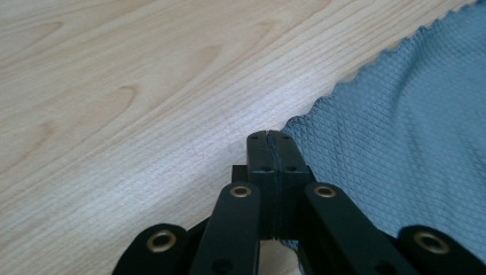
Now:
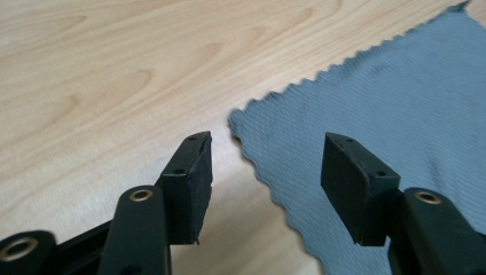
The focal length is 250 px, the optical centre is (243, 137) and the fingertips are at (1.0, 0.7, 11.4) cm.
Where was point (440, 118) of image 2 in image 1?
out of view
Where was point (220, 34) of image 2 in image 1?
[219, 34]
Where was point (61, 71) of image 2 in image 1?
[33, 93]
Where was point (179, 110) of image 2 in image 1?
[168, 136]
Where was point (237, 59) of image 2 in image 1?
[239, 65]
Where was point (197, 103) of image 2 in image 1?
[190, 126]
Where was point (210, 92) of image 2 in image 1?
[205, 110]
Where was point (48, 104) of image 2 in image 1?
[18, 136]
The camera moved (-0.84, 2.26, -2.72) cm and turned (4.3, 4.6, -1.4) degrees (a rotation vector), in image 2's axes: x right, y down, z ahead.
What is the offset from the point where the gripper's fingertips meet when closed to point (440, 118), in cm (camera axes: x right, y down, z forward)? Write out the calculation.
Match in image 1: out of view, so can't triangulate
Depth by eye ≈ 16.0 cm
Right of the camera ≈ 12.8 cm
Down from the camera ≈ -1.2 cm
Offset = (right, down, depth) - fingertips = (12.8, -1.2, 16.0) - (1.0, 0.7, 11.4) = (11.8, -1.9, 4.6) cm
Between the fingers? no
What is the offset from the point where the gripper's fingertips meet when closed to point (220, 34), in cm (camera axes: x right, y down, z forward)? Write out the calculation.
Match in image 1: (219, 34)
Lens distortion: small
Corrected for the turn = (219, 34) rotated by (-4.3, -4.6, 1.4) degrees = (202, 54)
Shift in y = 54 - 34 = 20 px
Pixels from centre = 54 - 137 = -83 px
Depth = (focal length · move down - pixels from centre · move ahead) / shift = (250 · 2.26 - (-83) · (-2.72)) / 20 = (565 - 225.76) / 20 = 339.24 / 20 = 17.0 cm
Right of the camera = (x - centre x) · depth / focal length = (220 - 243) · 17.0 / 250 = -1.6 cm
Down from the camera = (y - centre y) · depth / focal length = (34 - 137) · 17.0 / 250 = -7.0 cm
Offset = (right, down, depth) - fingertips = (-1.6, -7.0, 17.0) - (1.0, 0.7, 11.4) = (-2.6, -7.7, 5.6) cm
Between the fingers? no
